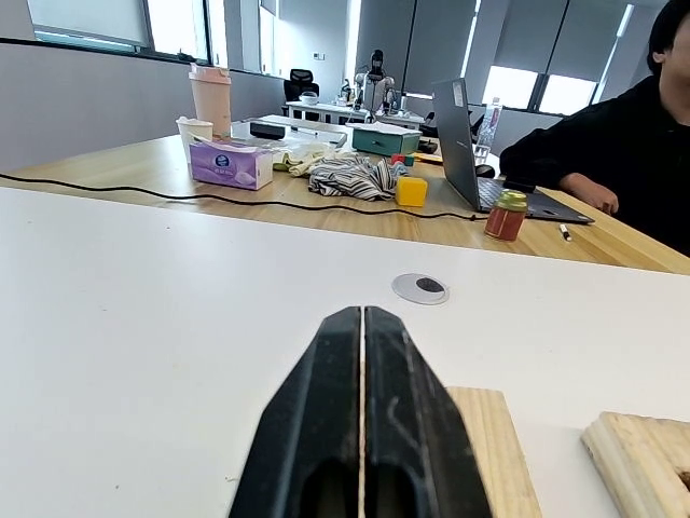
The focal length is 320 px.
### Ranking the spot at (277,221) and the spot at (611,473) by distance from the camera, which comes out farther?
The spot at (277,221)

### What is the depth value of the spot at (329,259), in centimetres? Round it.
36 cm

### Does the spot at (46,495) or the spot at (268,292) sit farther from the camera?
The spot at (268,292)

### Say whether the spot at (562,341) is located less than 20 cm from the camera that shot this.
No

### Does the spot at (237,239) fall at a range of less than 20 cm from the camera?
No

